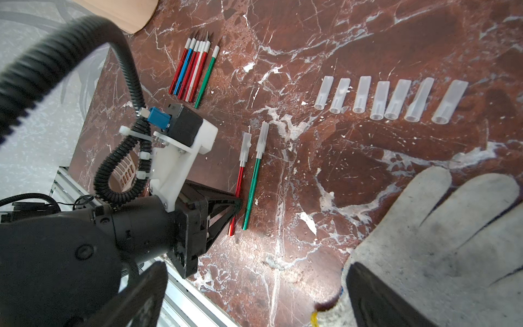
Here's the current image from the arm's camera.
Question: How far should I advance the hand so its fingertips are level with the white glove at (x=452, y=241), in mm? Just the number.
Answer: 55

Question: How far across, left or right, is the white glove at (x=452, y=241) from the jaws, in mm? Just the number. Positive means right.
Answer: +173

